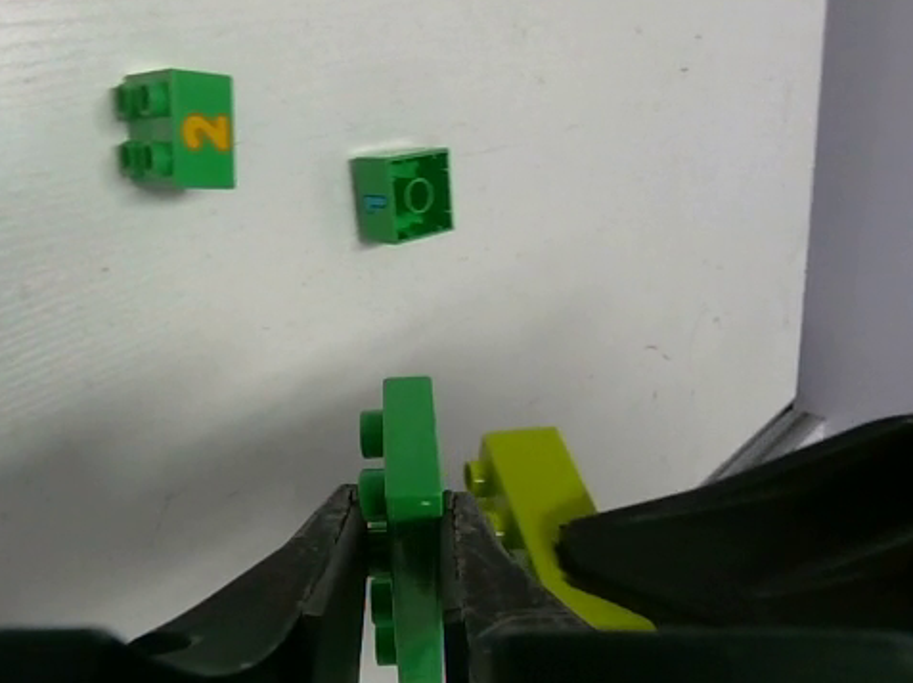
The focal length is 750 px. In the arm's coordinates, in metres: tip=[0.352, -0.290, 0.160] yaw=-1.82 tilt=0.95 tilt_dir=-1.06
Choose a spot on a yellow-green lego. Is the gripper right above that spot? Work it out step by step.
Yellow-green lego: at (527, 483)
Where the gripper would land: (112, 386)
Offset right in the picture ≈ 0.035 m
Offset up in the picture ≈ -0.003 m
Picture right, in the arm's axes = (cos(yaw), sin(yaw)) = (cos(-1.82), sin(-1.82)) = (-0.247, -0.969)
Picture up, in the arm's axes = (-sin(yaw), cos(yaw)) = (0.969, -0.247)
Move = offset right × picture right + offset up × picture up = 0.035 × (-0.247, -0.969) + (-0.003) × (0.969, -0.247) = (-0.012, -0.033) m
New position = tip + move = (0.352, -0.290) + (-0.012, -0.033) = (0.340, -0.323) m
Length of the move = √((-0.012)² + (-0.033)²) = 0.035 m
Lined up (within 0.02 m)? 0.035 ≥ 0.02, so no
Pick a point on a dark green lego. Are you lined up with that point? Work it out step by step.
Dark green lego: at (177, 110)
Where the gripper would land: (112, 386)
Offset right in the picture ≈ 0.013 m
Offset up in the picture ≈ 0.082 m
Picture right, in the arm's axes = (cos(yaw), sin(yaw)) = (cos(-1.82), sin(-1.82)) = (-0.247, -0.969)
Picture up, in the arm's axes = (-sin(yaw), cos(yaw)) = (0.969, -0.247)
Move = offset right × picture right + offset up × picture up = 0.013 × (-0.247, -0.969) + 0.082 × (0.969, -0.247) = (0.076, -0.033) m
New position = tip + move = (0.352, -0.290) + (0.076, -0.033) = (0.428, -0.323) m
Length of the move = √(0.076² + (-0.033)²) = 0.083 m
Lined up (within 0.02 m)? 0.083 ≥ 0.02, so no
